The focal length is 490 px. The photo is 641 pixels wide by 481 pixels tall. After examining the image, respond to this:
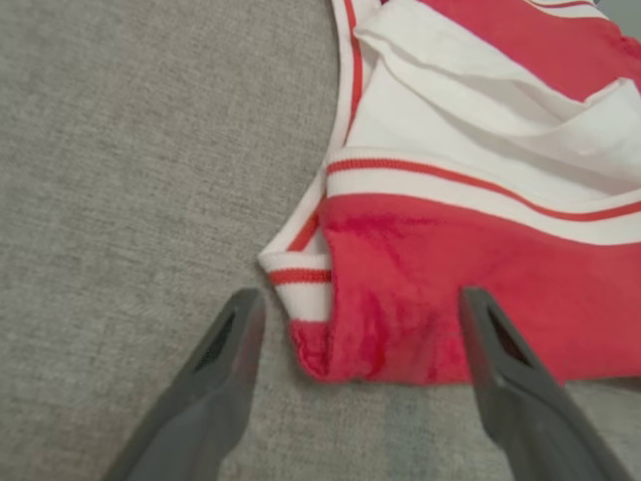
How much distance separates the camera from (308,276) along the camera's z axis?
0.385 feet

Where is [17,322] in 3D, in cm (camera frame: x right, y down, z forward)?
(-5.8, 1.6, 9.8)

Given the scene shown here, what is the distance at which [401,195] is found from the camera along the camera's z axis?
12.7cm

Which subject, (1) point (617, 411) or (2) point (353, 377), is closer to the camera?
(2) point (353, 377)

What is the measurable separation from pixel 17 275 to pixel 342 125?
9.4 cm

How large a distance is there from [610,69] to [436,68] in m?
0.14

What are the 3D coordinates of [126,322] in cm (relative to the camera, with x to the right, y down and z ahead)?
(-4.0, 1.7, 10.4)

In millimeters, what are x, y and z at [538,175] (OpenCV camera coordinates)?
(75, -23, 163)

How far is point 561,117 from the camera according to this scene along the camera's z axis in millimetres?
170

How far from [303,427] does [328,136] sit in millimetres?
85

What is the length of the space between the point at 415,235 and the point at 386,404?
43 mm

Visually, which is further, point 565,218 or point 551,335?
point 565,218

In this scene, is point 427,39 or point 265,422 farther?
point 427,39

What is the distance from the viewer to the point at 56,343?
0.323ft

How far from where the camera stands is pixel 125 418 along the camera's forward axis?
0.314 feet

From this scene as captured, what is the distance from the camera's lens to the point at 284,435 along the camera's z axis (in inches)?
4.07

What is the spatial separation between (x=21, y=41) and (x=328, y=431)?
12.2 cm

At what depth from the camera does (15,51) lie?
0.13 metres

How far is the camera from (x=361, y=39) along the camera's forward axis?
172 mm

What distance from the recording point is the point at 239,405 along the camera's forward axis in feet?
0.28

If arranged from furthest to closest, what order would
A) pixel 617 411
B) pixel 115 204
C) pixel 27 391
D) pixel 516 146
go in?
pixel 516 146
pixel 617 411
pixel 115 204
pixel 27 391

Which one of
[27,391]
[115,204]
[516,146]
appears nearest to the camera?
[27,391]

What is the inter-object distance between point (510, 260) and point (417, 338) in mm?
41
